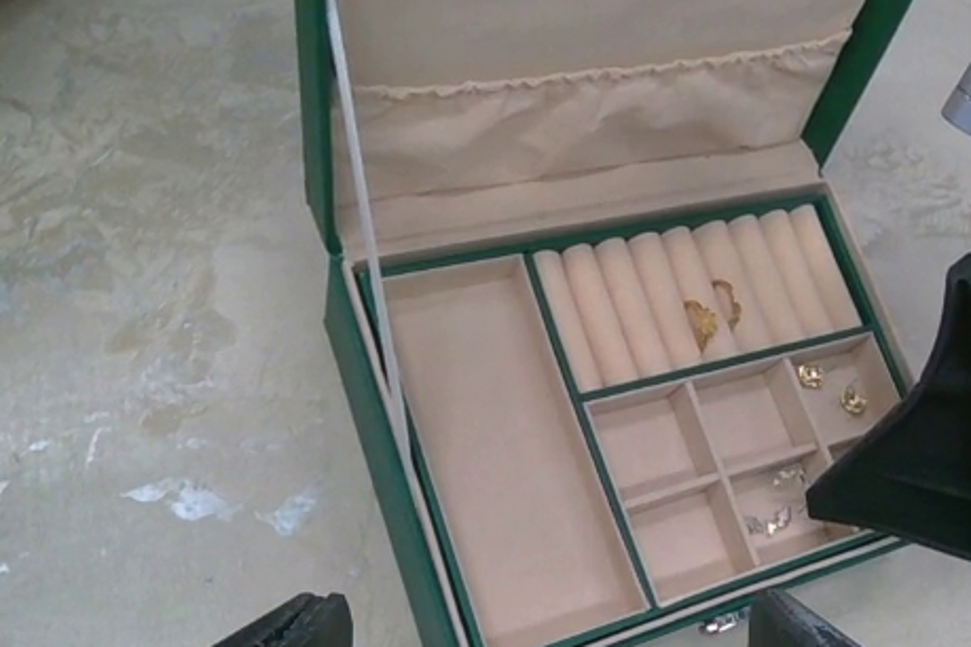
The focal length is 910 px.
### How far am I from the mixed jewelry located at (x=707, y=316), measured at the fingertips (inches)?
approximately 9.7 in

